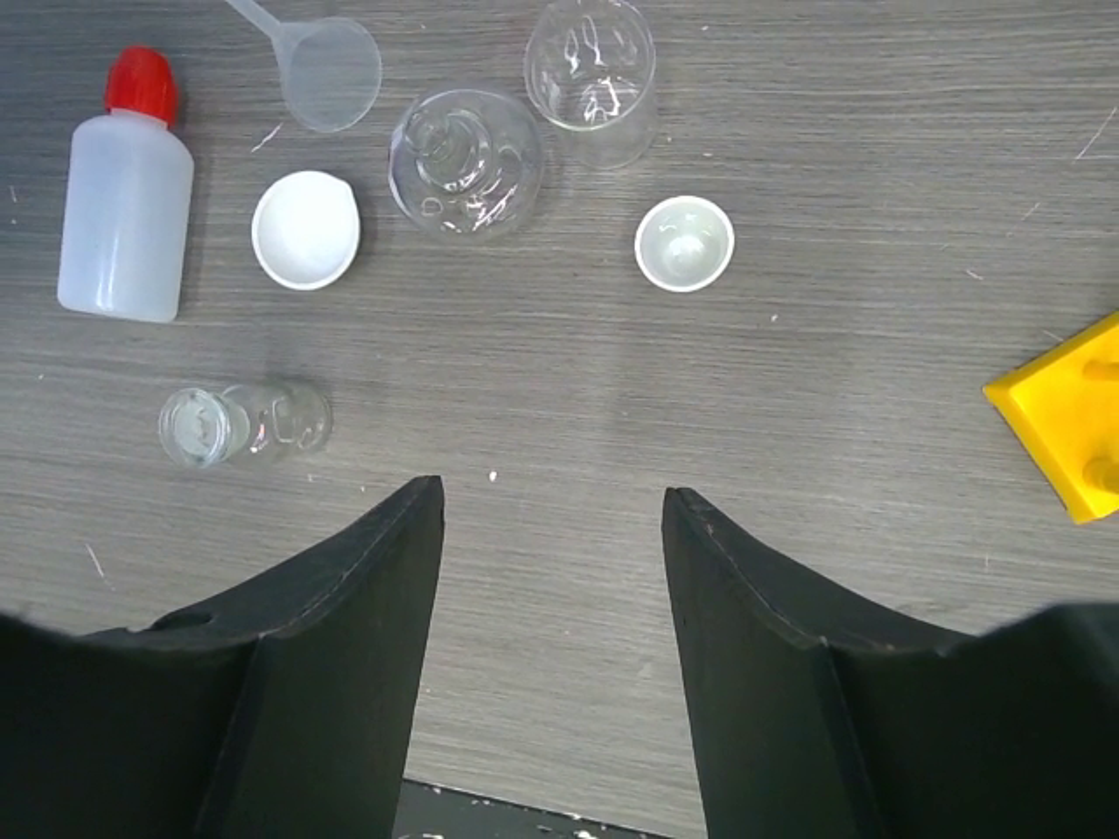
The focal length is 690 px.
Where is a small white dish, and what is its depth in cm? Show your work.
Position in the image: (305, 219)
Endpoints: (305, 172), (305, 289)
Apparent size = 289 - 172 = 117 px
Actual size: about 6.4 cm
Distance = focal length * actual size / apparent size = 690 * 6.4 / 117 = 37.7 cm
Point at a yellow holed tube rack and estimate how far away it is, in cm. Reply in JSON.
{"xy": [1058, 401], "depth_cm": 31.3}
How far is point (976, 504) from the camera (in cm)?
33.7
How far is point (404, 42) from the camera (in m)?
0.381
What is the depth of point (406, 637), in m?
0.117
